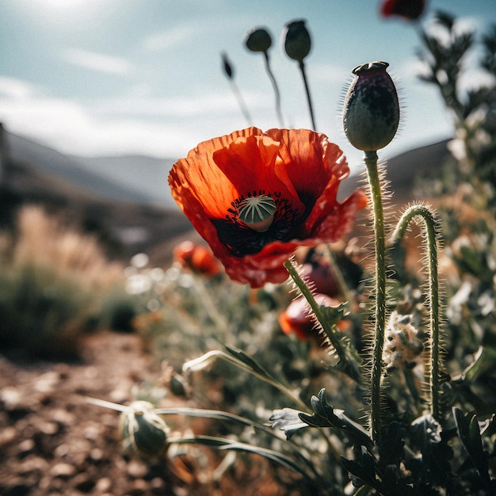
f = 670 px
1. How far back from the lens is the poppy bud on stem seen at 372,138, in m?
0.235 m
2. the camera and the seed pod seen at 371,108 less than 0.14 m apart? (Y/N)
N
